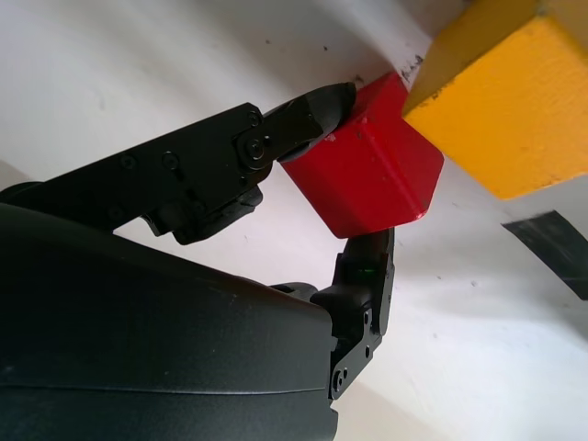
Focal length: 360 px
- I want to know how far the point at (504, 125) is from the camera. Measure in centimetres. Round it.
- approx. 10 cm
- Distance of the point at (465, 366) from the lens, in centimetres? Round it.
- approx. 40 cm
- depth of the point at (399, 238)
Measure in centimetres. Round it.
- approx. 26 cm
- Find the distance between the point at (521, 150) and the point at (551, 130). Measure in centimetres. Round it.
- approx. 1 cm
- How far is the point at (496, 290) from me, looking through this camera, in centimetres? Round it.
- approx. 26 cm
